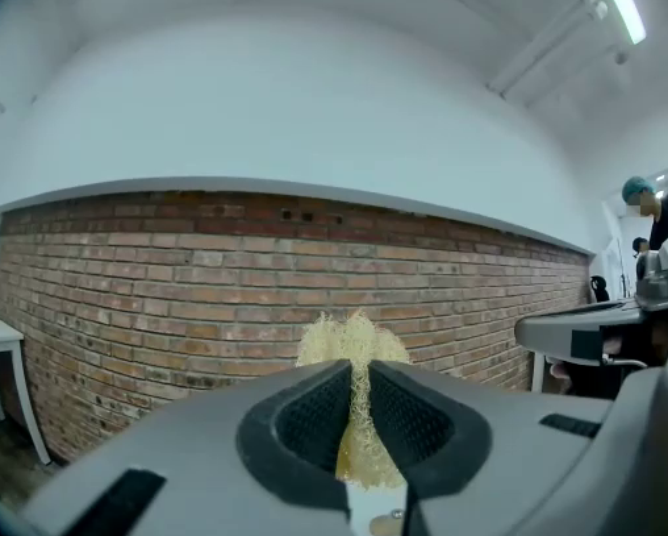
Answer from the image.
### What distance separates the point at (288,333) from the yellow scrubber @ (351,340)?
The direct distance between the point at (288,333) and the yellow scrubber @ (351,340) works out to 56.6 cm.

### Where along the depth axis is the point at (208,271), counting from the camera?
The point at (208,271) is at a depth of 62.2 cm.

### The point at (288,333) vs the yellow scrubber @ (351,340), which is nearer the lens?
Depth-wise, of the point at (288,333) and the yellow scrubber @ (351,340), the nearer is the yellow scrubber @ (351,340).

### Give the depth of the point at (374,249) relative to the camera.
In camera coordinates, the point at (374,249) has a depth of 74.1 cm.

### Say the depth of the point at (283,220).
From the lens, the point at (283,220) is about 69.4 cm away.

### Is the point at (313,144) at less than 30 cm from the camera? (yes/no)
no

